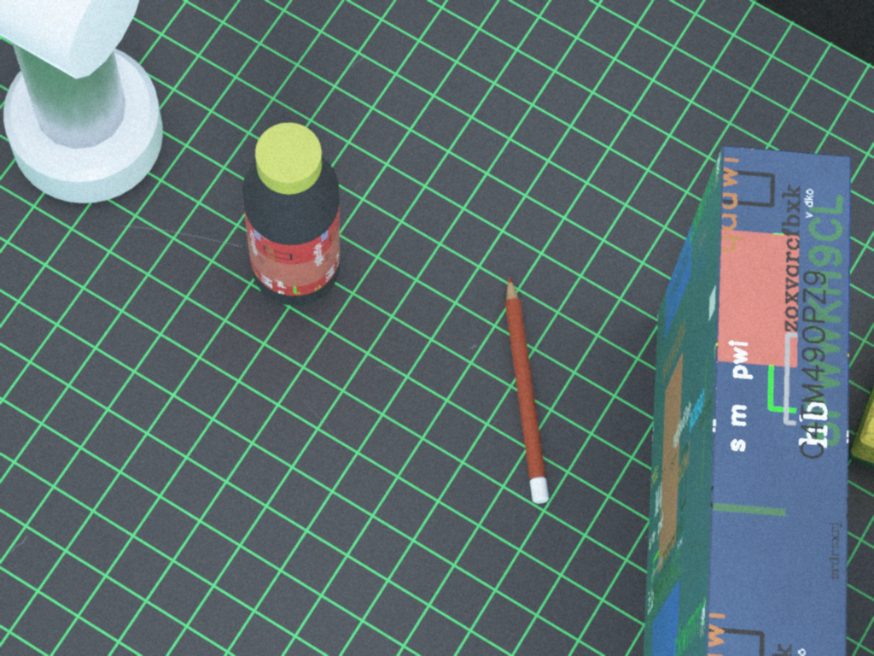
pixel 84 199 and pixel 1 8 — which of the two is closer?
pixel 1 8

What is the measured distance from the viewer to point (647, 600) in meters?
1.051

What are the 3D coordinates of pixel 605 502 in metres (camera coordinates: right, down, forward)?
(0.084, 0.087, 1.075)

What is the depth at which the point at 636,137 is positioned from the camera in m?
1.144

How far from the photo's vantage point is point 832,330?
0.890 m

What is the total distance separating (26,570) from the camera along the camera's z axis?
1.052 metres

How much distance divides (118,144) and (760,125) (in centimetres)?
33.9

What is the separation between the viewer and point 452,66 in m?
1.154

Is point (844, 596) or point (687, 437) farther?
point (687, 437)

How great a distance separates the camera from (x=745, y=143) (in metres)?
1.145

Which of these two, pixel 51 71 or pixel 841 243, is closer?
pixel 841 243

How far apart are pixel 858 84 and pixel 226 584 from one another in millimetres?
431

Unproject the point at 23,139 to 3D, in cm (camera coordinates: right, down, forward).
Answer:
(-21.0, -9.5, 109.2)

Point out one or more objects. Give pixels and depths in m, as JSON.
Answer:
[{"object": "pen", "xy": [526, 395], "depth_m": 1.084}]

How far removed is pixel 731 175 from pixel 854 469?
0.776 feet

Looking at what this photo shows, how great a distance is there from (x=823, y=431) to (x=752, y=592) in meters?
0.074

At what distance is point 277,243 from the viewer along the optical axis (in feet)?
3.369

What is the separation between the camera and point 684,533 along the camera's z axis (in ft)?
3.064
